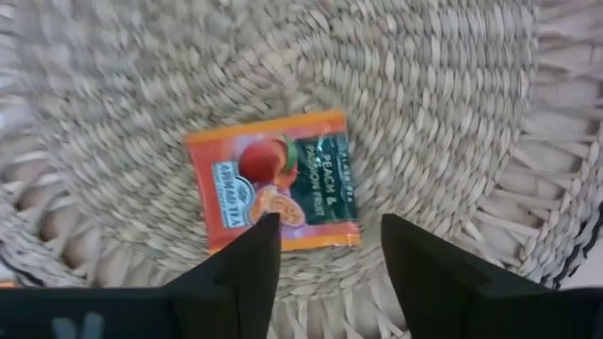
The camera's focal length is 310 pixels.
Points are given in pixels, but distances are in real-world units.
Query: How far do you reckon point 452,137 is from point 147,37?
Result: 15.6 cm
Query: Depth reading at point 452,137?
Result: 14.8 cm
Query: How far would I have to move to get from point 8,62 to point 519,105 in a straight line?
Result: 25.2 cm
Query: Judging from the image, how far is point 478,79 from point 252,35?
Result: 10.9 cm
